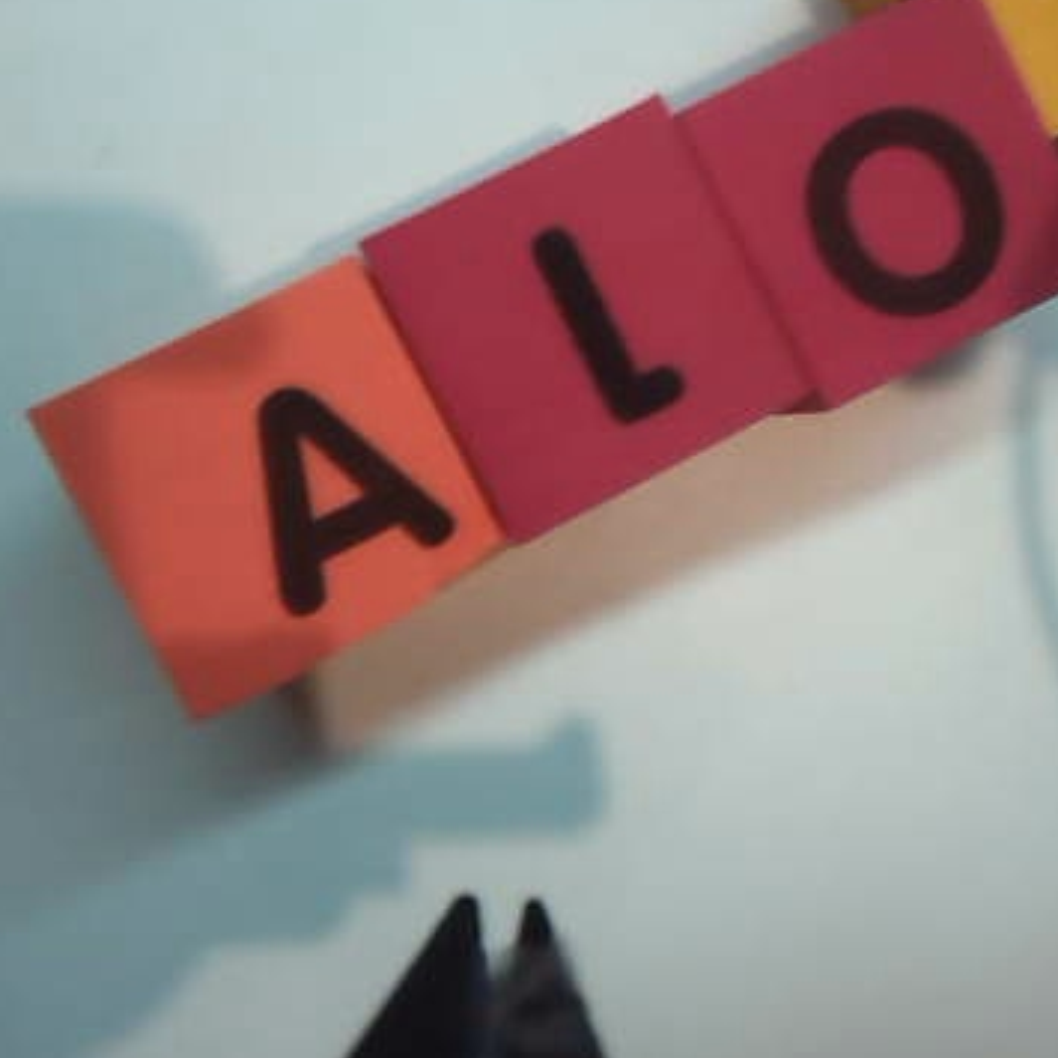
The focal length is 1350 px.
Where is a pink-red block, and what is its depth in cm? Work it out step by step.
Location: (889, 177)
Edge pixels: (820, 42), (968, 337)
Size in the image = √((968 − 820)² + (337 − 42)²) = 330 px
Actual size ≈ 5.0 cm
Distance from the camera = focal length × actual size ÷ size in the image = 1350 × 5.0 ÷ 330 = 20.5 cm
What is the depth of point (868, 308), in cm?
20.5
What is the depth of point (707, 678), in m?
0.25
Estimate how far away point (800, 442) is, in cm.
25.3
